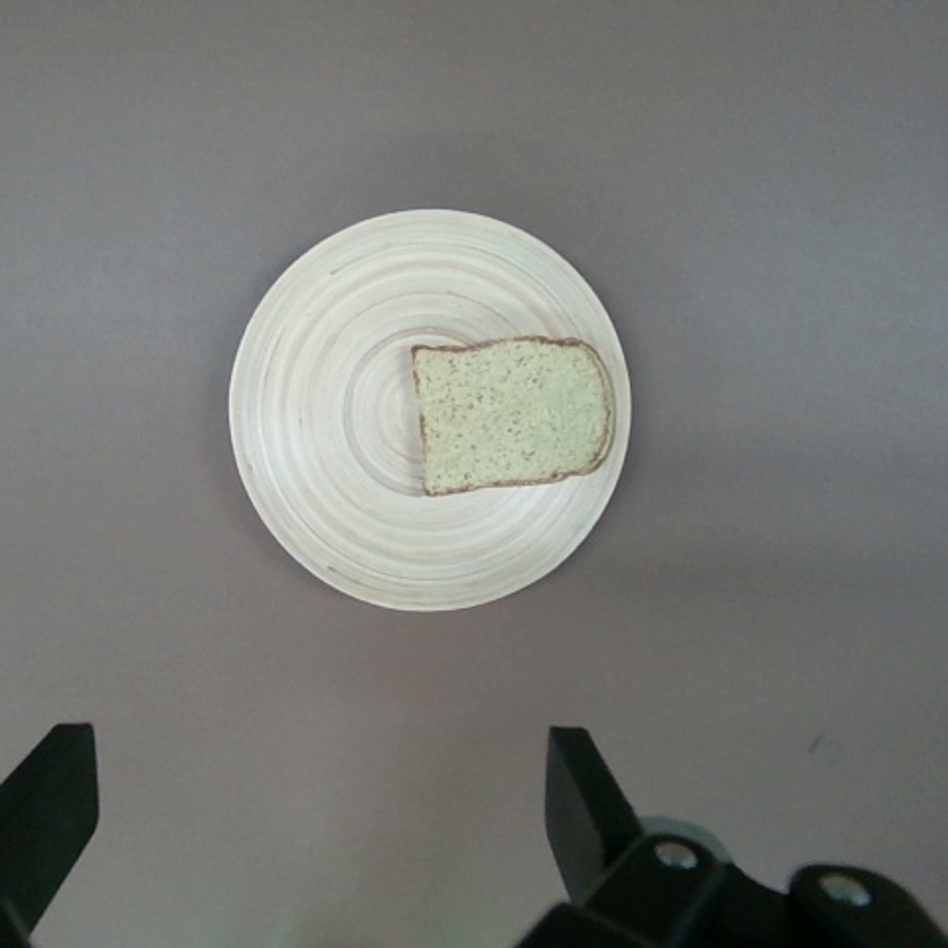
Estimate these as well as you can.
[INFO] fingertip plane to the bread at (x=514, y=409): 42.2 cm
[INFO] sideways offset of the bread at (x=514, y=409) from fingertips: 11.9 cm right
[INFO] the bread at (x=514, y=409) up/down offset (gripper frame): 8.0 cm up
